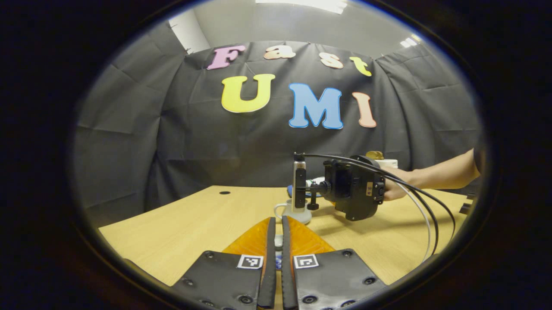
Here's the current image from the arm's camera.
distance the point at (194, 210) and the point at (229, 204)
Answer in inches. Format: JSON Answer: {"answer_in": 6}
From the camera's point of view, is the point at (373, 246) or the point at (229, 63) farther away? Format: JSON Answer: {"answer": "point at (229, 63)"}
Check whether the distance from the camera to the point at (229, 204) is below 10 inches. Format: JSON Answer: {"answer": false}
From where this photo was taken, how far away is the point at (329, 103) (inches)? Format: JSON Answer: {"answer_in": 31}
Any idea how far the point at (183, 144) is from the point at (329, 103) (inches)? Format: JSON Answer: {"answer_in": 39}
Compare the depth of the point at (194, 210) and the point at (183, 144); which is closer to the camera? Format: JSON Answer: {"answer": "point at (194, 210)"}
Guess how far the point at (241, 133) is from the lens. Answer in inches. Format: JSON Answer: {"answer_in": 31}
